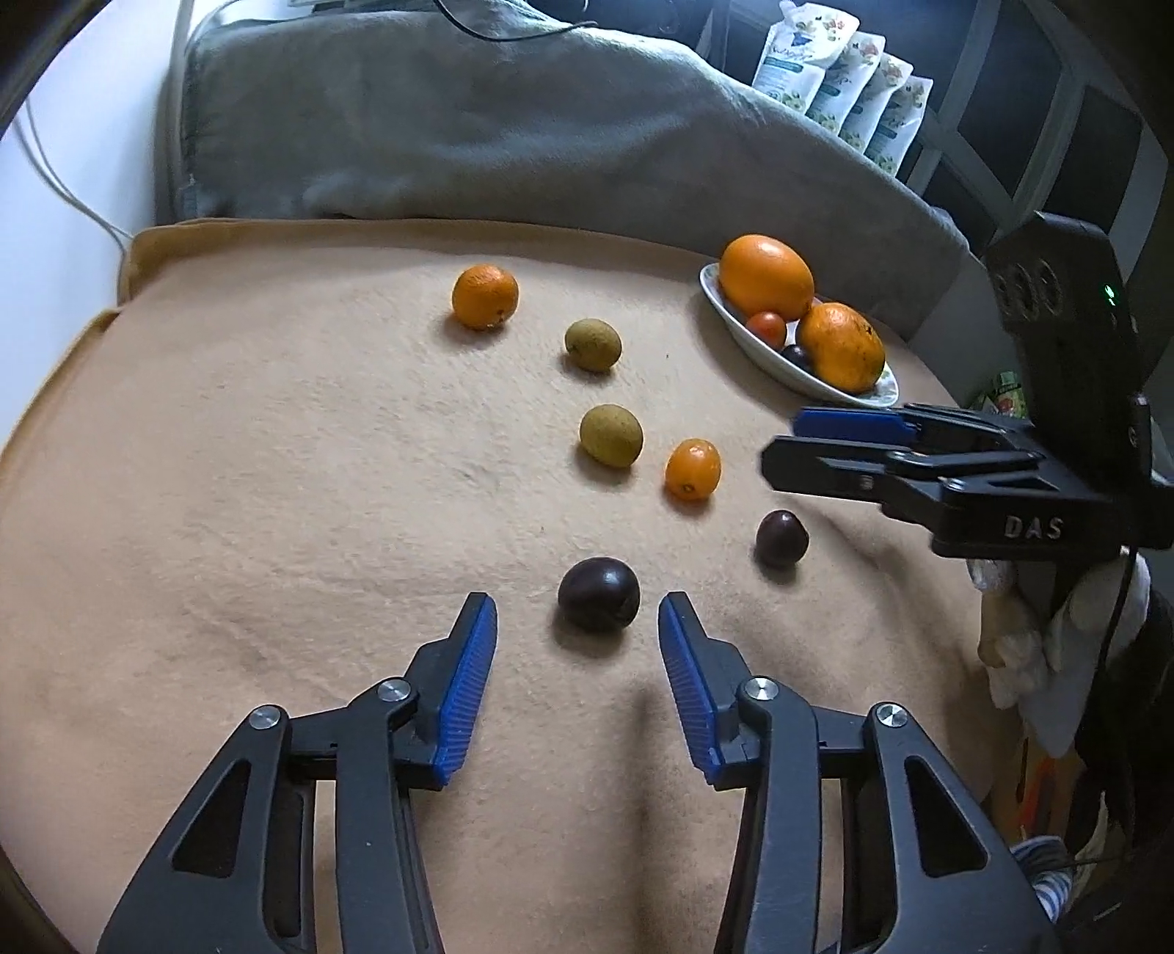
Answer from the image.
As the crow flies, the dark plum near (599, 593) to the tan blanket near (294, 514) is eleven centimetres.
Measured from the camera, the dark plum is thirteen centimetres away.
